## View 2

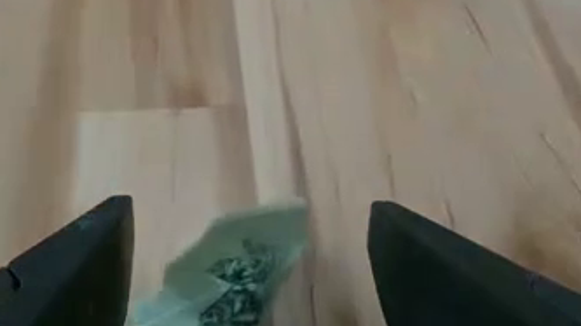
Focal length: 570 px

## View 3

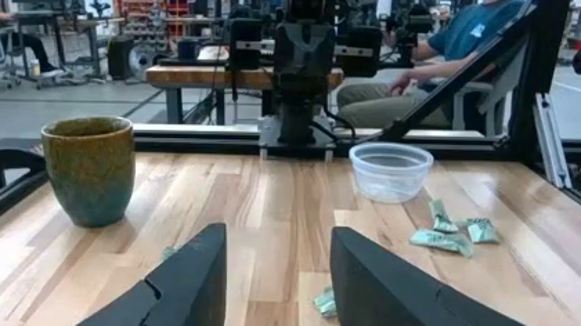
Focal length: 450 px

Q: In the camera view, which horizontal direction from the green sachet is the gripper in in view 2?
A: right
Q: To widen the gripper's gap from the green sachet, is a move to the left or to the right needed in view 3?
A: left
